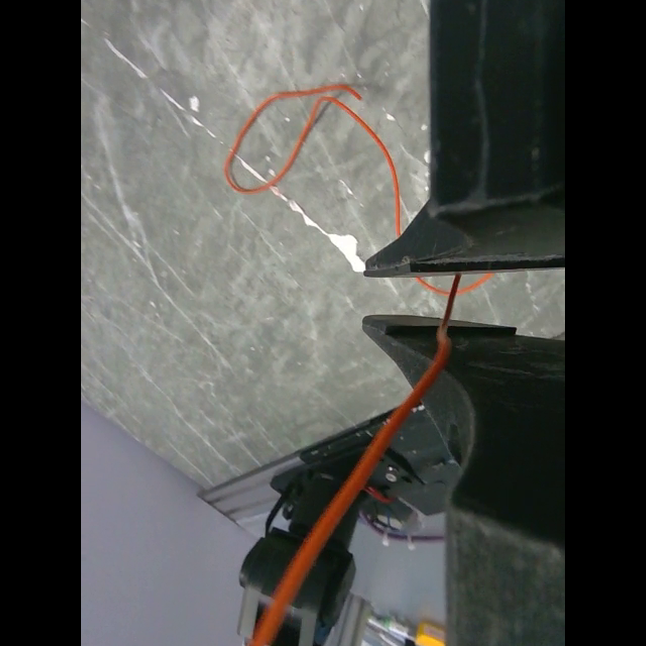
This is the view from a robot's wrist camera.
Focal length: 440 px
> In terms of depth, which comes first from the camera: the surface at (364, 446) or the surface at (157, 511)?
Between the surface at (364, 446) and the surface at (157, 511), the lens is nearest to the surface at (364, 446).
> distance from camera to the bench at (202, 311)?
The range from the camera to the bench at (202, 311) is 38.2 cm.
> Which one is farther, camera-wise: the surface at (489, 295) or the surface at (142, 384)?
Looking at the surface at (489, 295) and the surface at (142, 384), the one further back is the surface at (142, 384).
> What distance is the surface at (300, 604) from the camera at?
Seen from the camera, the surface at (300, 604) lies at a depth of 36.9 cm.
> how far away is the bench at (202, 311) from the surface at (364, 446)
The straight-line distance between the surface at (364, 446) and the bench at (202, 311) is 19.2 cm.
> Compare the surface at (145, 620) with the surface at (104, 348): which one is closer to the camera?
Depth-wise, of the surface at (145, 620) and the surface at (104, 348), the nearer is the surface at (104, 348).
